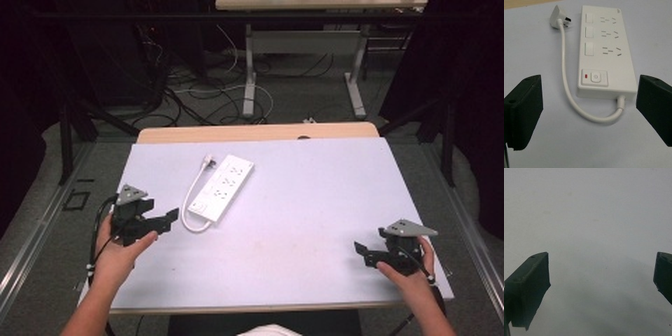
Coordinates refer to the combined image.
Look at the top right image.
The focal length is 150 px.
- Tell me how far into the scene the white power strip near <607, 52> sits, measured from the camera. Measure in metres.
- 0.252 metres.
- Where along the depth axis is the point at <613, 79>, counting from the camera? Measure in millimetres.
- 223 millimetres.
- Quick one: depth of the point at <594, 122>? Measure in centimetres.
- 20.8 centimetres.
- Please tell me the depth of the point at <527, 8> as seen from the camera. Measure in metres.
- 0.340 metres.
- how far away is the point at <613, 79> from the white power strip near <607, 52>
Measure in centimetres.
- 5.4 centimetres.
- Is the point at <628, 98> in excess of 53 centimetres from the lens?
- Nope.
